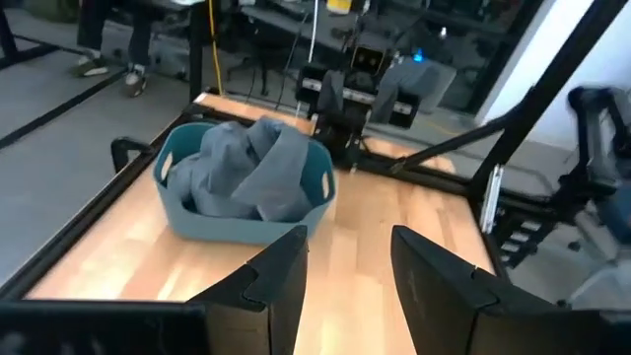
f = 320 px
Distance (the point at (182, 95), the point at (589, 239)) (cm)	304
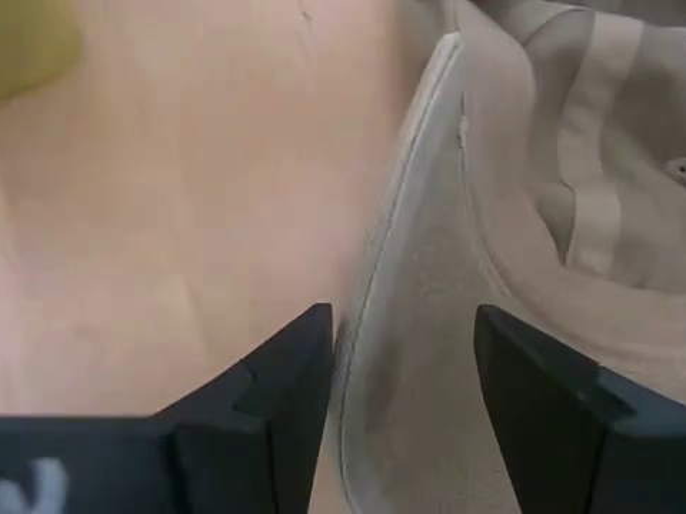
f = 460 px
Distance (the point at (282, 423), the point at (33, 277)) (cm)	13
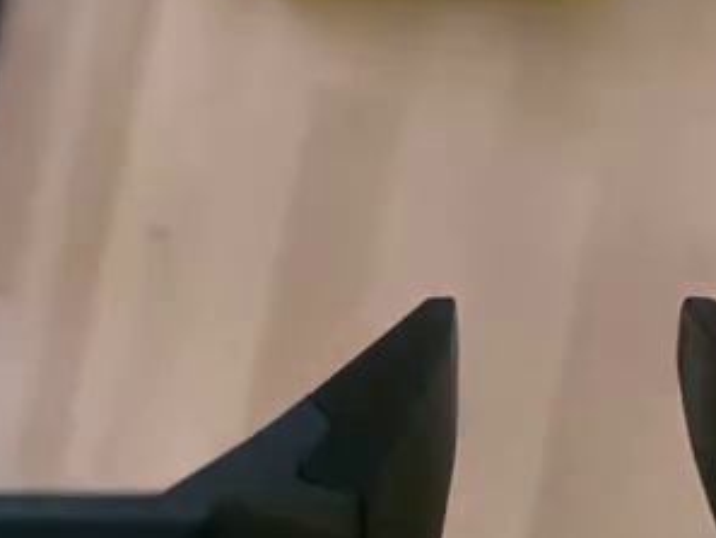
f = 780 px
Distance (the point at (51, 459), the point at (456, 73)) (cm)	28
